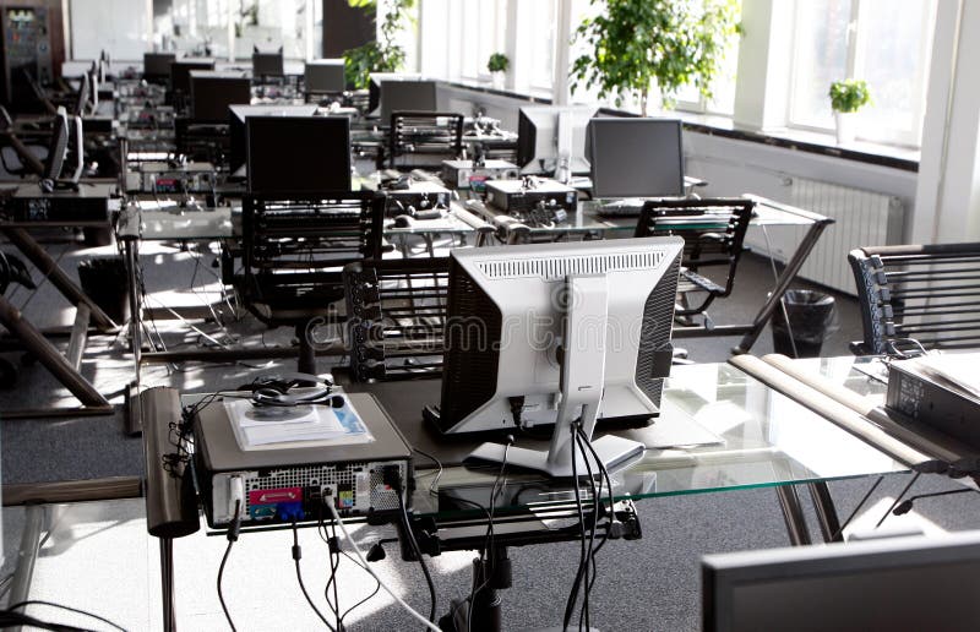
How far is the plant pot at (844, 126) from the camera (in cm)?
667.2
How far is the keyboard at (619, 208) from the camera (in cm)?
518.8
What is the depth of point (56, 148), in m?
5.71
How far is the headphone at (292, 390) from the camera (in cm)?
216.0
